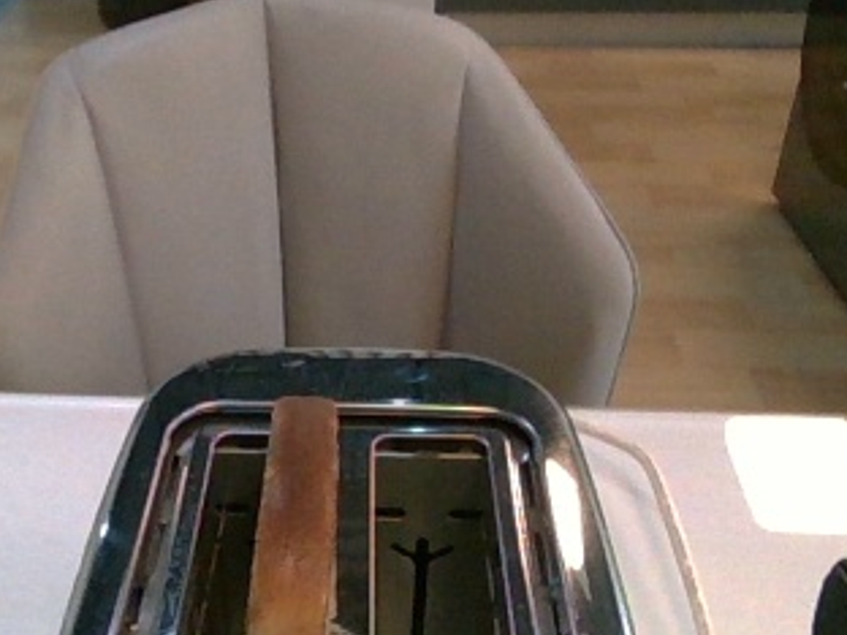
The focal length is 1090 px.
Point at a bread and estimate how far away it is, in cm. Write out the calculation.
Location: (294, 560)
Edge pixels: (248, 607), (326, 617)
Span in the image = √((326 - 248)² + (617 - 607)²) = 79 px
Real span ≈ 1.9 cm
Distance = focal length × real span / span in the image = 1090 × 1.9 / 79 = 26.2 cm
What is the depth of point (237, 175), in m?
0.865
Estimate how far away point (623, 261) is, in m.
0.825
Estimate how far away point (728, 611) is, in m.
0.543
